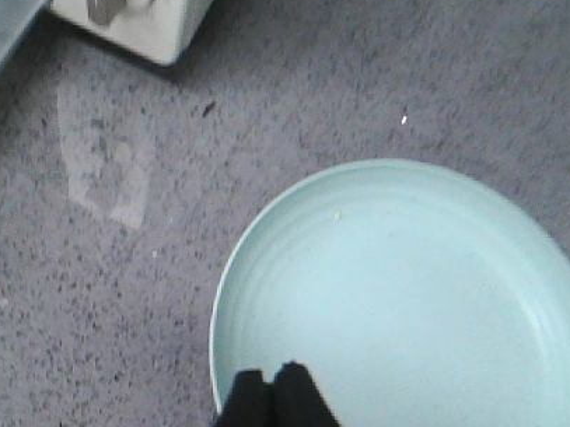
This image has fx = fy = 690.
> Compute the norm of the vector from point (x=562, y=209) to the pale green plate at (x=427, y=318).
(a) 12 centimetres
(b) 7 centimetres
(a) 12 centimetres
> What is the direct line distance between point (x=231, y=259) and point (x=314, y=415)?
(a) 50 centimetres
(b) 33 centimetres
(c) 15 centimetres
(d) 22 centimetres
(d) 22 centimetres
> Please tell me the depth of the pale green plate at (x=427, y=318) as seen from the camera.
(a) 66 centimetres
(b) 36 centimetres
(b) 36 centimetres
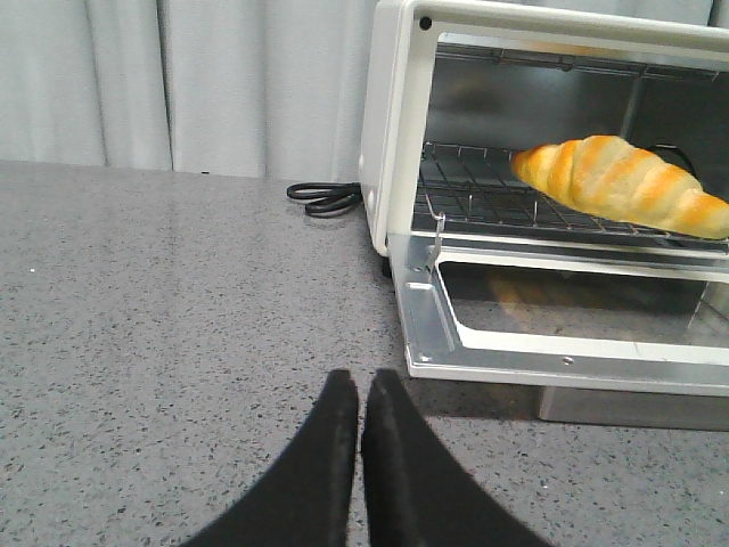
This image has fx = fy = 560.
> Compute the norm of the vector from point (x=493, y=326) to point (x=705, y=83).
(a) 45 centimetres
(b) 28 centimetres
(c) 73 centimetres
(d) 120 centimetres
(b) 28 centimetres
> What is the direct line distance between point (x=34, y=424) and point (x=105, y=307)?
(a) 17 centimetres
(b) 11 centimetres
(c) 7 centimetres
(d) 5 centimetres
(b) 11 centimetres
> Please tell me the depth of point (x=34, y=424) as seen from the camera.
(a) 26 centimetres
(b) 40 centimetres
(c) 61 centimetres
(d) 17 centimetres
(a) 26 centimetres
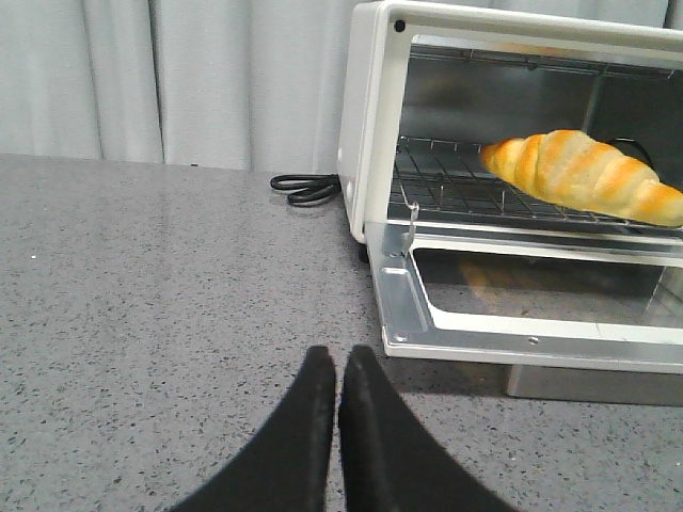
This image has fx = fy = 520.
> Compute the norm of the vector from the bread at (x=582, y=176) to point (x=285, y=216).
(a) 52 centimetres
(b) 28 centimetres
(b) 28 centimetres
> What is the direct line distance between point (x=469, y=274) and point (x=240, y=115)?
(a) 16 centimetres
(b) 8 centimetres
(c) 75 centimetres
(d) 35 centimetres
(d) 35 centimetres
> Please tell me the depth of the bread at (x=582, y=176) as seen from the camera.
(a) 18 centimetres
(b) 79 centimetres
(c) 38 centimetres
(c) 38 centimetres
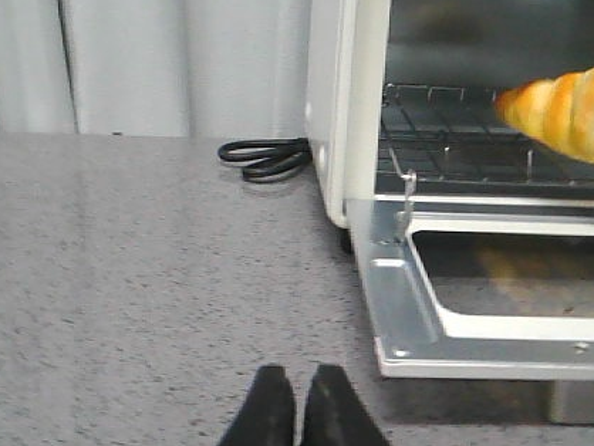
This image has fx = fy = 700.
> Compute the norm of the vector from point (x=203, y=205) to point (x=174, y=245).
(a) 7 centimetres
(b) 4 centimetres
(a) 7 centimetres
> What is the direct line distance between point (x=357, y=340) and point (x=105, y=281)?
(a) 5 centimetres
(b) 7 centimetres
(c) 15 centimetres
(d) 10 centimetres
(c) 15 centimetres
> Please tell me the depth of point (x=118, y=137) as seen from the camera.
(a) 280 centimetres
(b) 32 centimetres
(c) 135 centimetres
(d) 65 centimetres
(d) 65 centimetres
